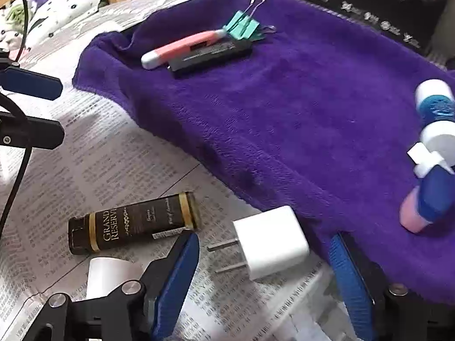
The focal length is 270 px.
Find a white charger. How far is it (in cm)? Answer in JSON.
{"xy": [272, 243], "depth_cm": 11.6}
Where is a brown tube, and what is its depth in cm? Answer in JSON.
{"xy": [107, 229], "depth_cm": 12.2}
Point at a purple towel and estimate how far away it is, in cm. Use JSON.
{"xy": [311, 124], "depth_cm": 18.7}
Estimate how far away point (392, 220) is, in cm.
14.8
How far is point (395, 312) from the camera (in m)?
0.06
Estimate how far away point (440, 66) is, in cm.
29.7
